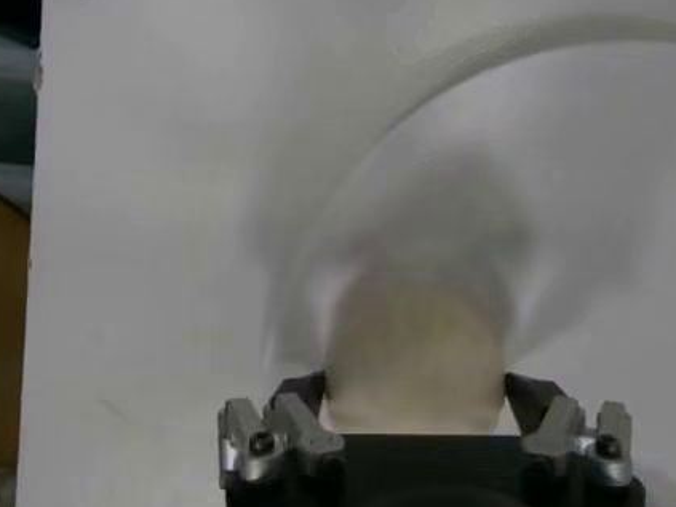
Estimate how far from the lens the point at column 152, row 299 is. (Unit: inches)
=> about 10.4 in
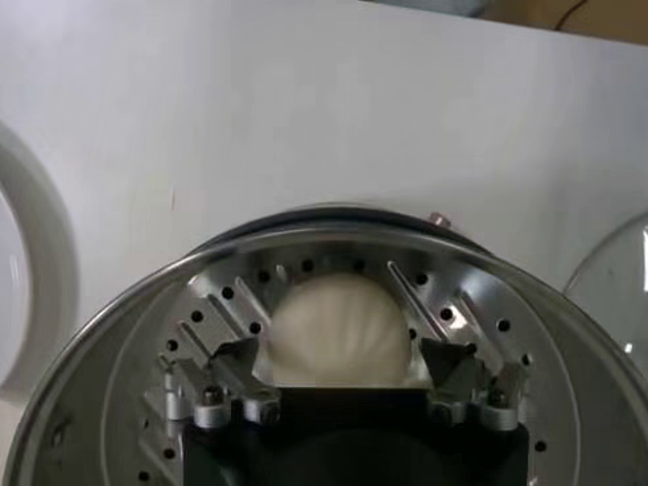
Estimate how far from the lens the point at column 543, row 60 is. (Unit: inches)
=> about 14.4 in
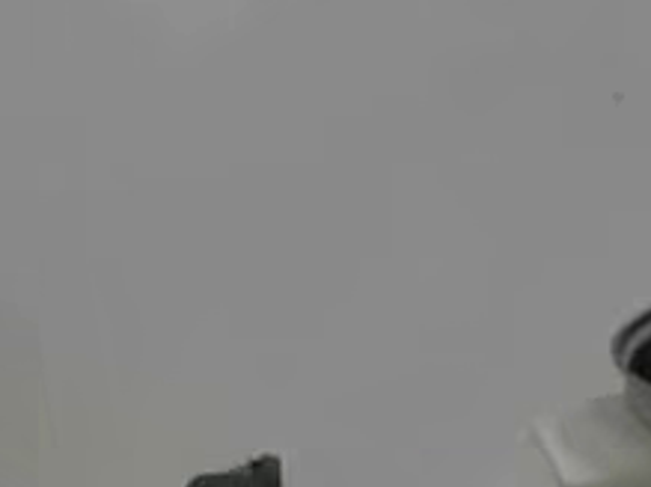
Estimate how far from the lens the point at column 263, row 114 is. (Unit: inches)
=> about 26.1 in
